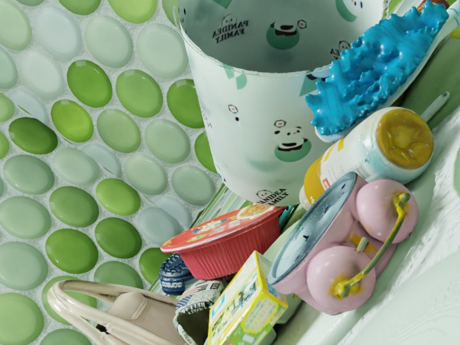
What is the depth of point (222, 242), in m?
0.834
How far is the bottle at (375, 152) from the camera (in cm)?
59.6
